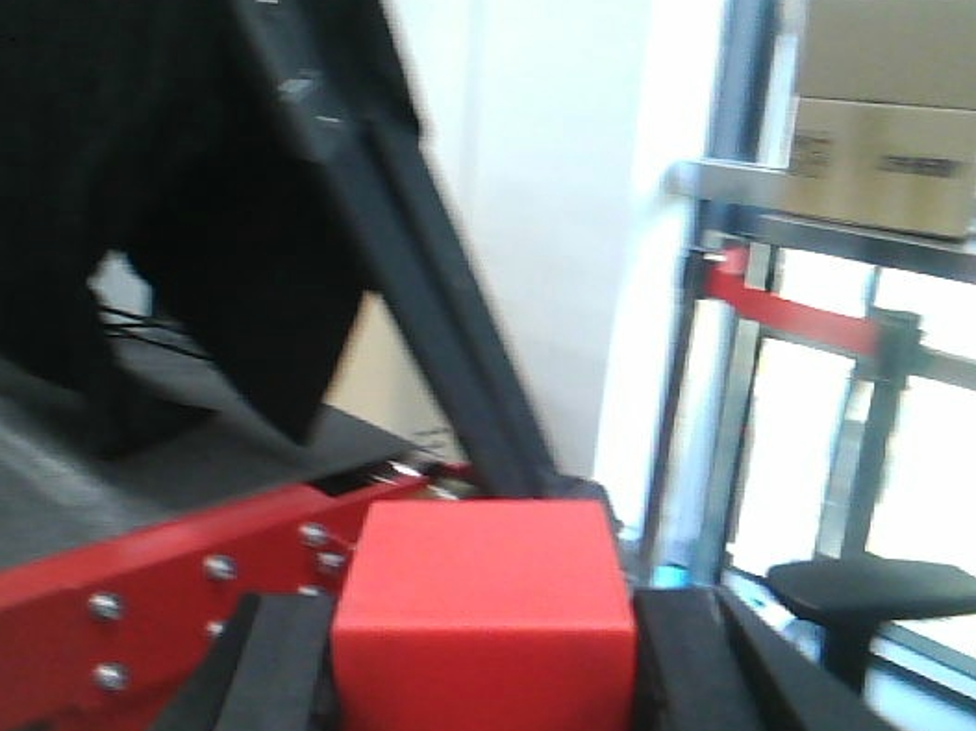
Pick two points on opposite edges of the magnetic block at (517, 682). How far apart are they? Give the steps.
Actual size ≈ 3.1 cm
Edges: (335, 681), (632, 683)
Apparent size = √((632 − 335)² + (683 − 681)²) = 297 px
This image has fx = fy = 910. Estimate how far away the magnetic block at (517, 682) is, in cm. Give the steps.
Distance from the camera = focal length × actual size ÷ apparent size = 910 × 3.1 ÷ 297 = 9.5 cm
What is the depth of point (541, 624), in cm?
9.4
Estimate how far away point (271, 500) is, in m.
0.693
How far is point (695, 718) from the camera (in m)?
0.085
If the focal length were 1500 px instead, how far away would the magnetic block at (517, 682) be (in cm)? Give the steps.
Distance from the camera = focal length × actual size ÷ apparent size = 1500 × 3.1 ÷ 297 = 15.7 cm
